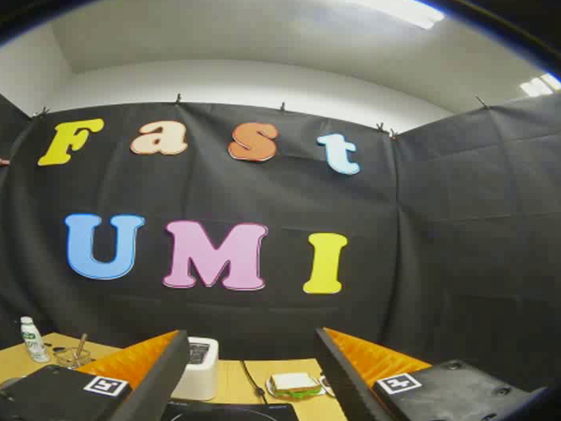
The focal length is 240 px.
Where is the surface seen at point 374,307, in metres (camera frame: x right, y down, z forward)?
(0.409, 0.433, 0.863)

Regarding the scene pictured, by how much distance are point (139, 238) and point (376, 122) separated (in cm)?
123.7

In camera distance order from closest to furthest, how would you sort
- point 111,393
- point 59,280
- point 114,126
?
point 111,393
point 59,280
point 114,126

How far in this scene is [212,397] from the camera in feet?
1.209

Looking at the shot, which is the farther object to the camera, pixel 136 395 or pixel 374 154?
pixel 374 154

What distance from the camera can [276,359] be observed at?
0.722 m

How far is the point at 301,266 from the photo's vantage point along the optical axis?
82.0cm

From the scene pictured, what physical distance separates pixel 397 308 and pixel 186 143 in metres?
1.135

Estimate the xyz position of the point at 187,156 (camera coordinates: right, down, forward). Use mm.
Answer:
(-331, -240, 820)

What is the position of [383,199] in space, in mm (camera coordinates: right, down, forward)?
(449, -70, 971)

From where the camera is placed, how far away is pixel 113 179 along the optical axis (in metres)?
0.734

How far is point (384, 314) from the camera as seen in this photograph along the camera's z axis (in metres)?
0.870

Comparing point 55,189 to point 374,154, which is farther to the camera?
point 374,154

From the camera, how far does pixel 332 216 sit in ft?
2.920

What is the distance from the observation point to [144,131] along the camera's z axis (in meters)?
0.814

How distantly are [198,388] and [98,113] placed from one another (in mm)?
1183

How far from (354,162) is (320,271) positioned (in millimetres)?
533

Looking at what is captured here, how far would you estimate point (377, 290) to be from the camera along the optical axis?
88.0 cm

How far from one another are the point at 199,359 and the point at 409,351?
839 mm

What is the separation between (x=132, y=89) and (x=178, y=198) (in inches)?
29.39

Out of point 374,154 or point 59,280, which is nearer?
point 59,280

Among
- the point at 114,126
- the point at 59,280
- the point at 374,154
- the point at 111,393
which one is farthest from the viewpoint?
the point at 374,154

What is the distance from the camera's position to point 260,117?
36.42 inches
